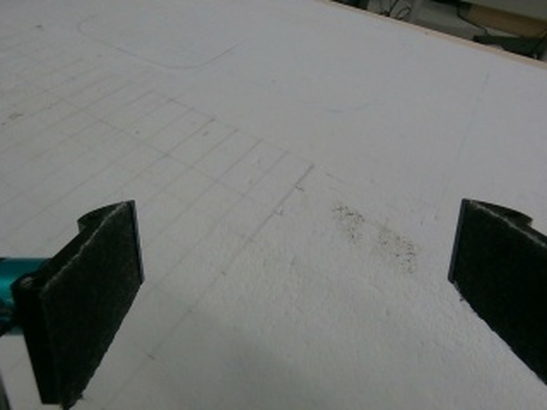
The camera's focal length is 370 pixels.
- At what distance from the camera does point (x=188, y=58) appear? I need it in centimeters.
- It's roughly 31.3 cm from the lens.
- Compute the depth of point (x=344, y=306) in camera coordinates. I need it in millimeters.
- It's 168 mm away.
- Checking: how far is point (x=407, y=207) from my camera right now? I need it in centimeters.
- That's 21.6 cm.
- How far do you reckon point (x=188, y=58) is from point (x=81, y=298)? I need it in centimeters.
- Just about 28.4 cm.
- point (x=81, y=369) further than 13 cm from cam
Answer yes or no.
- No
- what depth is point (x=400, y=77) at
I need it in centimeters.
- Its depth is about 32.4 cm.
